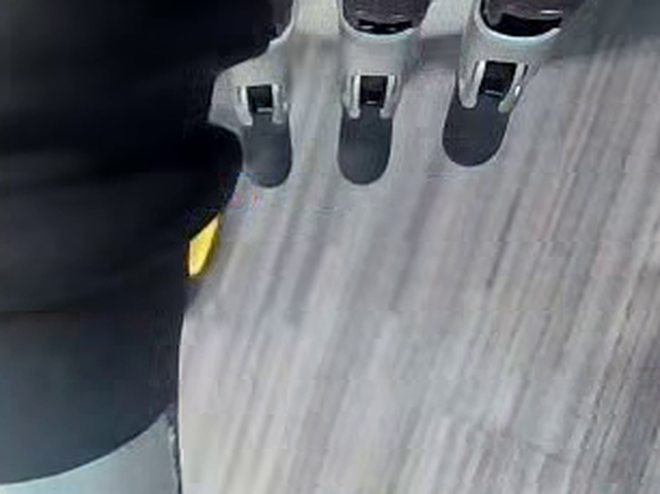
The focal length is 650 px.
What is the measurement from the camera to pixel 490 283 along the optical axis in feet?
2.199

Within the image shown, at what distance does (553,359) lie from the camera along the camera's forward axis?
0.613 metres

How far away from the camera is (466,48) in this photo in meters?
0.141

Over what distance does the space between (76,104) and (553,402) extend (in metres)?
0.617

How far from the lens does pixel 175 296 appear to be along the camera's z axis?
66mm

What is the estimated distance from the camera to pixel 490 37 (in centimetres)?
12.7

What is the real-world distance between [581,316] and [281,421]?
37.9 cm

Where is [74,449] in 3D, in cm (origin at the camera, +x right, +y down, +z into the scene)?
(-2.6, 2.1, 6.4)

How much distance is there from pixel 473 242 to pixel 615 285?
145 millimetres

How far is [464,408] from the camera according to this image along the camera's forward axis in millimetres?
658

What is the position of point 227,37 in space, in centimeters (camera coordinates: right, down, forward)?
(-0.8, -1.7, 5.3)

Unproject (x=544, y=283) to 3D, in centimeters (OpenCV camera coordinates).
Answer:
(20.1, 3.6, 63.5)

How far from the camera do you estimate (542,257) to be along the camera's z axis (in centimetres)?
64.3

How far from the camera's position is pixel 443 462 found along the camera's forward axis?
2.159ft

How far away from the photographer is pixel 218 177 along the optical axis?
6.1 cm

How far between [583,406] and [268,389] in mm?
384
